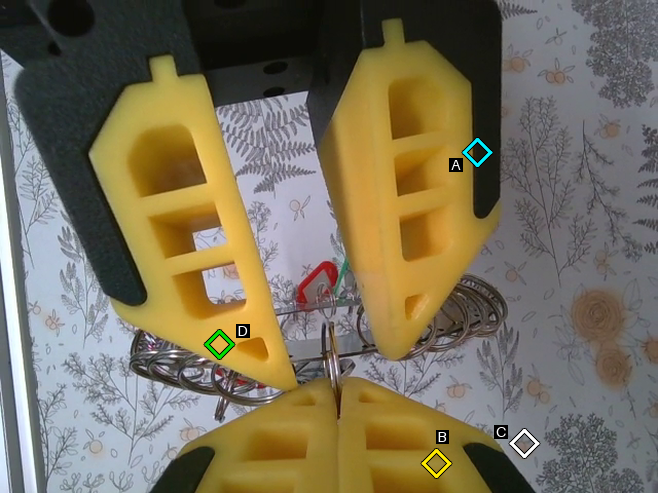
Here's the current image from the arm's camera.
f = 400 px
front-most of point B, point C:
point B
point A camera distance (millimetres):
75
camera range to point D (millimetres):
74
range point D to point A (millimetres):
60
